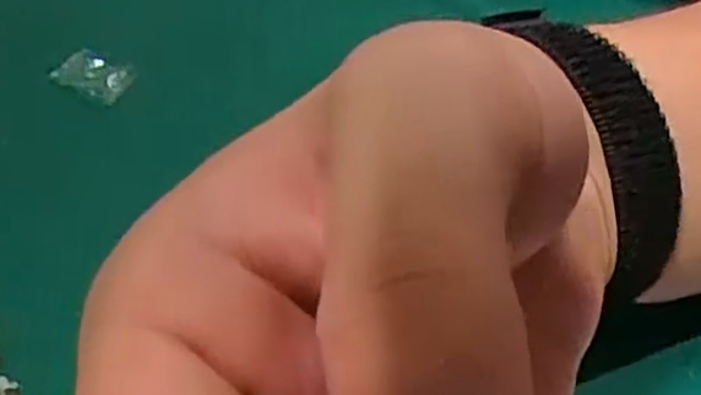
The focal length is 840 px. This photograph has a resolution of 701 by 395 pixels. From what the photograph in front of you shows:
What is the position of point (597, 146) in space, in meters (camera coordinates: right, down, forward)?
(0.052, -0.011, 0.175)

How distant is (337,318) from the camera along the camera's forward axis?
0.305ft

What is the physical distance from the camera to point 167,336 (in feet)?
0.349

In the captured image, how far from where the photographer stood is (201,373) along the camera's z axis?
0.343 ft

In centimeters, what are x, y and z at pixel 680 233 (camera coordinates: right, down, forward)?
(7.6, 0.8, 19.0)

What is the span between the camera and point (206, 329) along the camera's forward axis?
0.109 metres

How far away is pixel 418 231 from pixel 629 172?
0.100 meters

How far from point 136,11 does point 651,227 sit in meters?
0.581

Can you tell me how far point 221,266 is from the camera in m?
0.114

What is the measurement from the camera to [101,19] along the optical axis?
0.698 metres

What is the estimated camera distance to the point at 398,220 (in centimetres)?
9.4

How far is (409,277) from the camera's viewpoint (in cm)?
8.9

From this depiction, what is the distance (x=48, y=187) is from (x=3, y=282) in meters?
0.086

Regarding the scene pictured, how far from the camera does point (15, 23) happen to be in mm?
696

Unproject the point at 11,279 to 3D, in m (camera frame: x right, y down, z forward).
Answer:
(-0.274, 0.066, 0.704)

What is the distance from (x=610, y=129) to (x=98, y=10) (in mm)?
589
